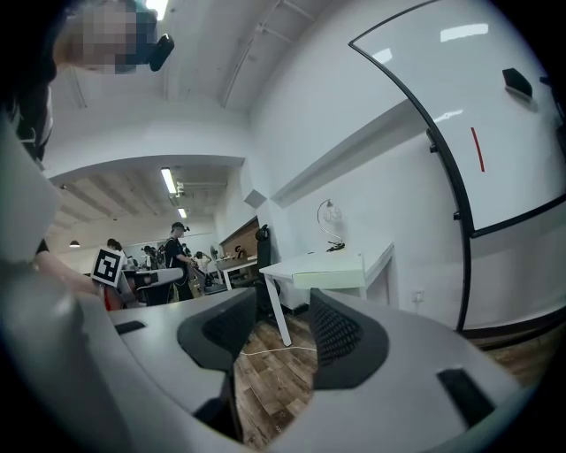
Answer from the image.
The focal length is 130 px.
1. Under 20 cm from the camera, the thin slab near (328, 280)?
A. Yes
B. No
B. No
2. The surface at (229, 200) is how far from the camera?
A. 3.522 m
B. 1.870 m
A. 3.522 m
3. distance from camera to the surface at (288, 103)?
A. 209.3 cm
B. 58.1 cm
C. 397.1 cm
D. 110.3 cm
D. 110.3 cm
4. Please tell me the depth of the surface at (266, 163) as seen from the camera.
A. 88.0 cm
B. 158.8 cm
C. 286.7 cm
B. 158.8 cm
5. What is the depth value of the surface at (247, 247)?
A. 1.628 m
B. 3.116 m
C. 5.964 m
B. 3.116 m
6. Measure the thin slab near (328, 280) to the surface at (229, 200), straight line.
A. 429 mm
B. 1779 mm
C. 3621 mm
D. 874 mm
C. 3621 mm
